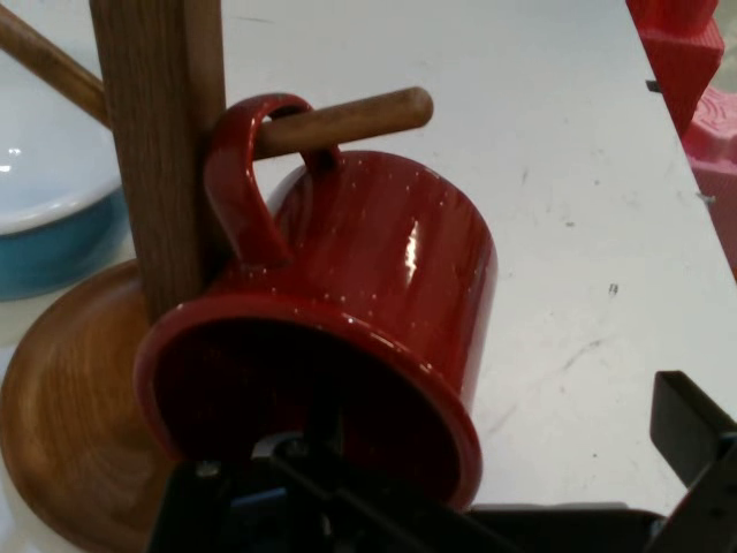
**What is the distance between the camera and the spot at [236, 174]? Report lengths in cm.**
17.5

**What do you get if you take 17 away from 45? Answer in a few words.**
Twenty-eight

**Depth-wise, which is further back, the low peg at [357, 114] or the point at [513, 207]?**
point at [513, 207]

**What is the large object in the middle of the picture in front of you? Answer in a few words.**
A red mug

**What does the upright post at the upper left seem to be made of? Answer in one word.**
Wood

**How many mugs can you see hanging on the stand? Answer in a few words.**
Just one

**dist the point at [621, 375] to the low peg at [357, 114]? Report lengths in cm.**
21.2

